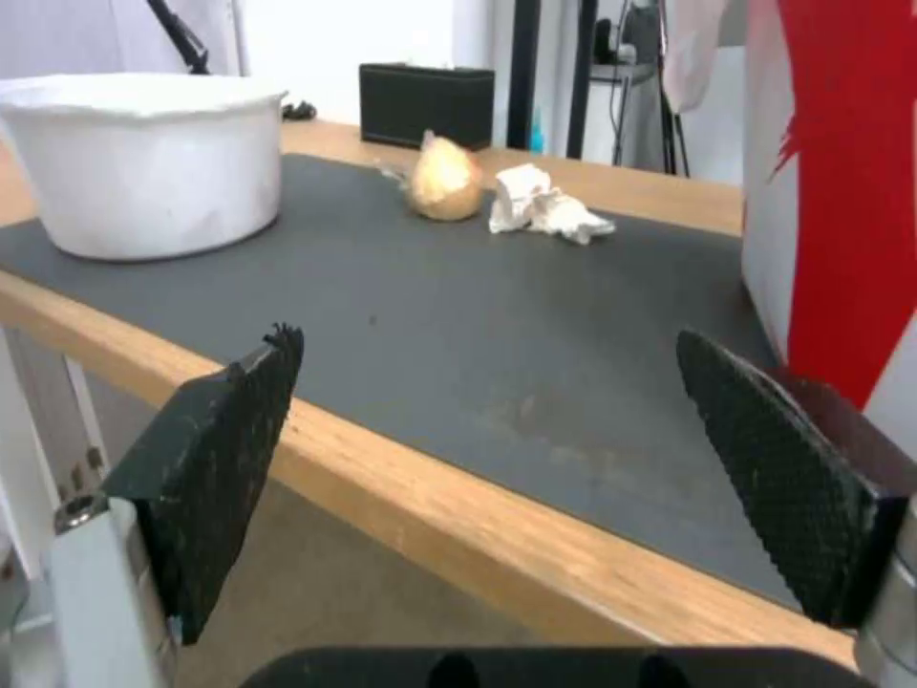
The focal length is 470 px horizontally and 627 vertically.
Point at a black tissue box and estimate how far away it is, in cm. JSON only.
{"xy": [406, 101], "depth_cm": 75.8}
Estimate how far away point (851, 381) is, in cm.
18.2
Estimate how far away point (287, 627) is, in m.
1.04
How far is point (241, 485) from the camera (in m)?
0.09
